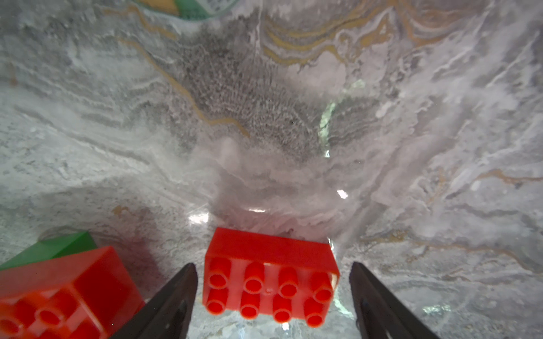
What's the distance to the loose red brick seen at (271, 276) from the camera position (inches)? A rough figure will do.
3
